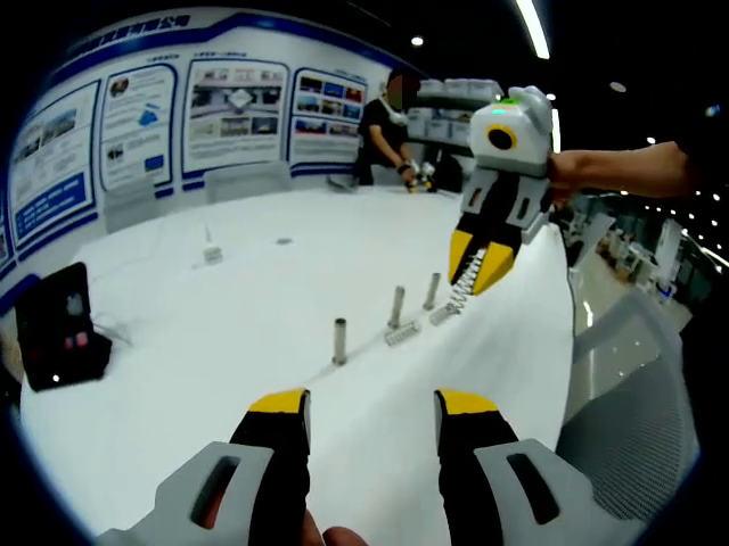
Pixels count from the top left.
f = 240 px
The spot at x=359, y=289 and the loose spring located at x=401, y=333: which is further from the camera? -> The spot at x=359, y=289
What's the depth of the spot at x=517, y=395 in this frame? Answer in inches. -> 8.5 inches
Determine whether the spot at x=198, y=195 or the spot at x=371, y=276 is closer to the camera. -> The spot at x=371, y=276
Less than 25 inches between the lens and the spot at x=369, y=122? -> Nope
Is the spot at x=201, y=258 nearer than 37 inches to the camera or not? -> Yep
